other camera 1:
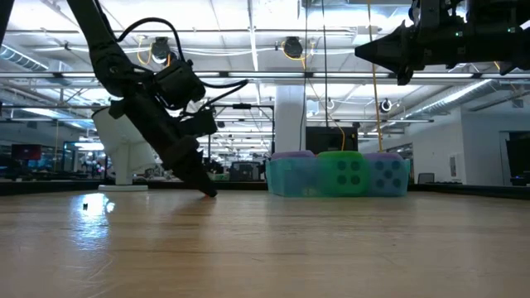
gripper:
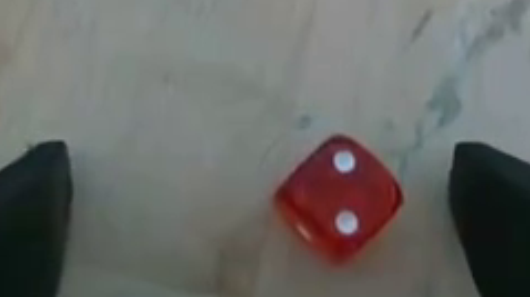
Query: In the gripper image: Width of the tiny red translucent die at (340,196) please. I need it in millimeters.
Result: Approximately 15 mm
